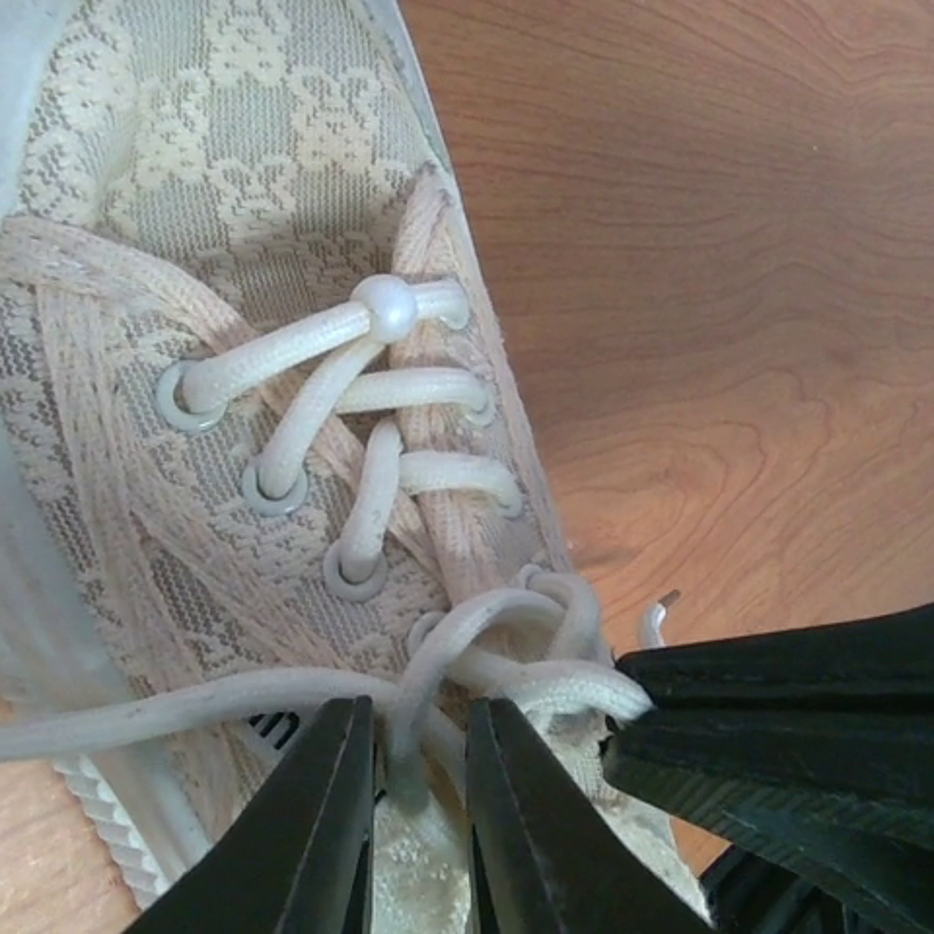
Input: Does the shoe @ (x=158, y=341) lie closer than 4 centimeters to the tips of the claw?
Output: no
